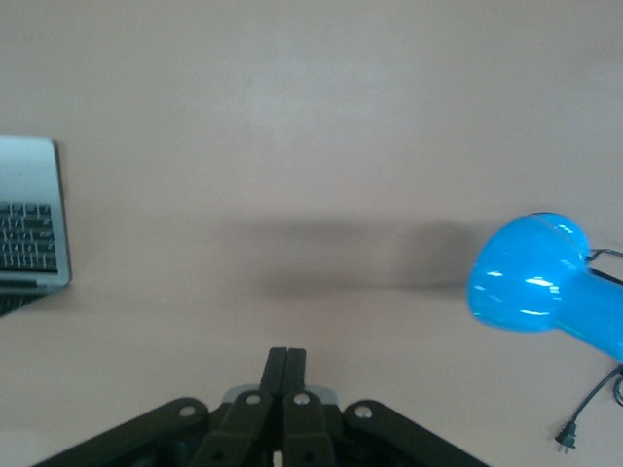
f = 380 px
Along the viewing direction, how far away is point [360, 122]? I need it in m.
Around 0.514 metres

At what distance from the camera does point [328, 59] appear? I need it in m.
Around 0.495 metres

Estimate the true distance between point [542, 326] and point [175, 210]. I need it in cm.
Around 46.5 centimetres

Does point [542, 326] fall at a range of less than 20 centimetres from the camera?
No

